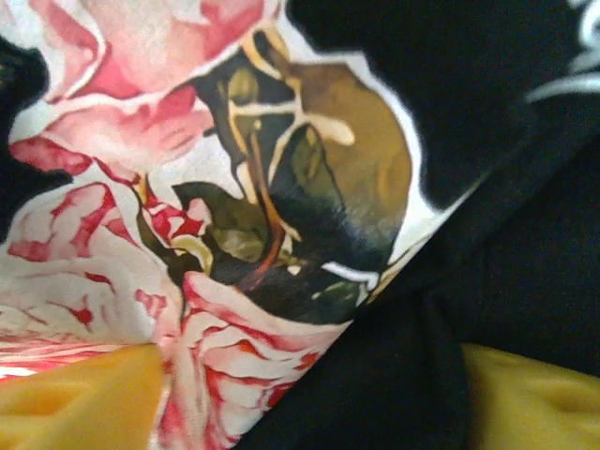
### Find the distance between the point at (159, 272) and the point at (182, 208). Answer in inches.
0.6

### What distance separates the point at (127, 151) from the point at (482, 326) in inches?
3.2

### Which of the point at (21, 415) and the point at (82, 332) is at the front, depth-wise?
point at (21, 415)

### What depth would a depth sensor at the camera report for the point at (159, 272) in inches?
3.0

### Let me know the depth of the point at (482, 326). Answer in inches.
3.2

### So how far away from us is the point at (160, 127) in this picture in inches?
2.5

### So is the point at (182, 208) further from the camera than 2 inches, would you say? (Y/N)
Y

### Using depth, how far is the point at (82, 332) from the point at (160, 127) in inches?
2.0

